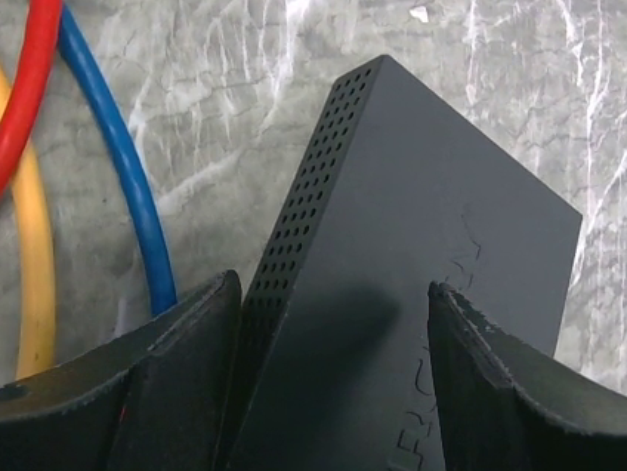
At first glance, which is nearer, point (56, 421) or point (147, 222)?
point (56, 421)

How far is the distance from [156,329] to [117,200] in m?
0.048

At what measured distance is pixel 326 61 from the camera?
17.9 centimetres

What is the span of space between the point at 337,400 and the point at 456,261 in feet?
0.166

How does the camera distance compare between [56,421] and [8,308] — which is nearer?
[56,421]

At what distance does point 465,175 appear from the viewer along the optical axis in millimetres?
165

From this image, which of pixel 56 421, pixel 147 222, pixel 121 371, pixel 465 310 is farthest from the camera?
pixel 147 222

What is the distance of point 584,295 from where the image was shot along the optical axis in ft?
0.785

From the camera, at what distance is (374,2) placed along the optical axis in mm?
192

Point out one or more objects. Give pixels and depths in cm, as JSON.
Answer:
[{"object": "switch", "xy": [402, 249], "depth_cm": 15.1}]

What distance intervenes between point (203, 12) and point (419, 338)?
0.106 m

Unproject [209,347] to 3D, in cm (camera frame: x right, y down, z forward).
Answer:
(-2.2, 2.3, 12.3)

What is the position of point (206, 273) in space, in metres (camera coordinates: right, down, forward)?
(-0.028, 0.010, 0.154)

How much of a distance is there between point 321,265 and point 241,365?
3.0 centimetres

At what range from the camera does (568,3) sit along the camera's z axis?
0.829 ft

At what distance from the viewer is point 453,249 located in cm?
15.9

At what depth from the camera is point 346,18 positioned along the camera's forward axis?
185 mm

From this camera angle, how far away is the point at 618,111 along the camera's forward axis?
267mm
